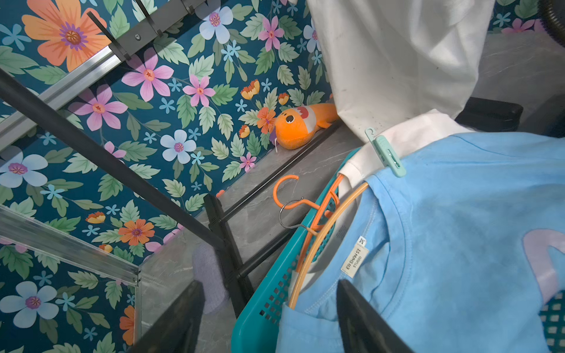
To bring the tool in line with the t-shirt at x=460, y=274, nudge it right.
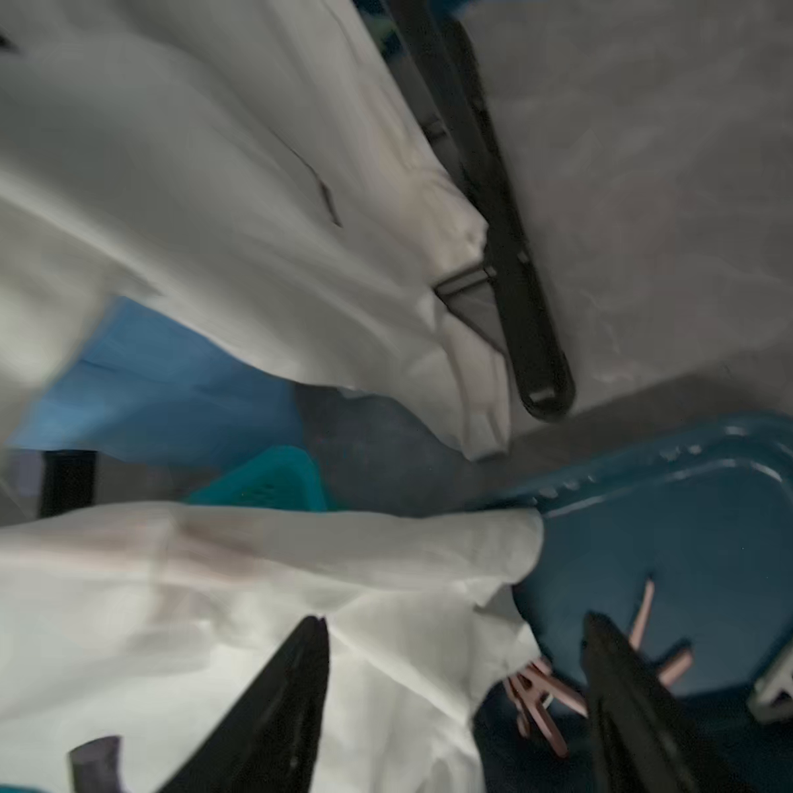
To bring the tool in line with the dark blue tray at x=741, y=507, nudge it right.
